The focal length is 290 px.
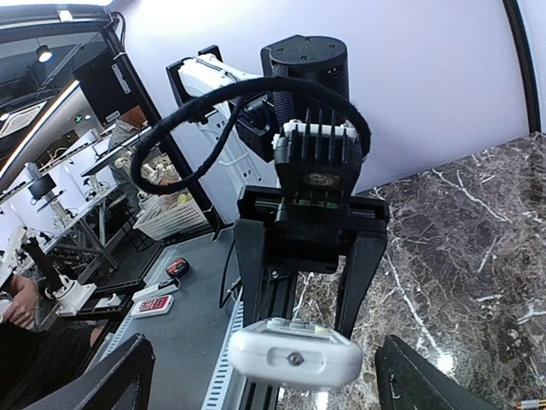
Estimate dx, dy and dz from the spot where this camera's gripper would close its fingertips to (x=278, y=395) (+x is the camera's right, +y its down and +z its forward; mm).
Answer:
(19, 215, 261)

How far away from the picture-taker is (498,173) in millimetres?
500

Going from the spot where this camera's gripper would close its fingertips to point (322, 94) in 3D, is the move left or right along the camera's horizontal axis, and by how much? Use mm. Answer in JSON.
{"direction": "right", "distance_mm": 23}

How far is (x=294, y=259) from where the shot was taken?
0.213m

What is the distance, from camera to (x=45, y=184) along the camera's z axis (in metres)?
2.695

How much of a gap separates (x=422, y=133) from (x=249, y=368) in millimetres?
733

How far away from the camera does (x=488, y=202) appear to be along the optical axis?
1.503ft

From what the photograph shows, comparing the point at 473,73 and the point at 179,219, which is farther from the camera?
the point at 179,219

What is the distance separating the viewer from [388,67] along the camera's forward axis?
59.8 cm

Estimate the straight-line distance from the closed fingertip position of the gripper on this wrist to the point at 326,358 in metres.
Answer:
0.021

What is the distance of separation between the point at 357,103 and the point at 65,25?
28.51 inches

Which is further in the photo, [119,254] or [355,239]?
[119,254]

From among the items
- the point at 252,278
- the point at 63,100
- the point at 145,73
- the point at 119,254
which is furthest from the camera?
the point at 63,100

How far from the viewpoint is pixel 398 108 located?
638 mm

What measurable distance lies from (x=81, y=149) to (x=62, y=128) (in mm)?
1730

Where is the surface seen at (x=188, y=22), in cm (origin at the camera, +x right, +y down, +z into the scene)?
(-19.3, -46.0, 62.2)

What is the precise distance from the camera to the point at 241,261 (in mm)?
174

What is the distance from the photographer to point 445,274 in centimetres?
39.2

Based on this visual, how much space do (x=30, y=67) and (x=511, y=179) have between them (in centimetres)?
549.6

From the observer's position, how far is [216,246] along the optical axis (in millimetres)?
828

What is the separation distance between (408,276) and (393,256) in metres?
0.059

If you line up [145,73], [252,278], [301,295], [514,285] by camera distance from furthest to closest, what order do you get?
[145,73], [301,295], [514,285], [252,278]

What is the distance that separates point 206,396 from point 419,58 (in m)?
0.819

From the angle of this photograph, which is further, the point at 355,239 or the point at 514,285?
the point at 514,285

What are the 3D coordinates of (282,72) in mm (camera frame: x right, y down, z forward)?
(12, -91, 185)

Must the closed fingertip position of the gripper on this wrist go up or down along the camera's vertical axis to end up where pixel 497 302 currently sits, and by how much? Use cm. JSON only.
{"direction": "down", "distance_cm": 8.2}

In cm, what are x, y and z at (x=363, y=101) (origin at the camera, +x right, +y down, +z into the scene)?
(23.9, -25.1, 64.8)
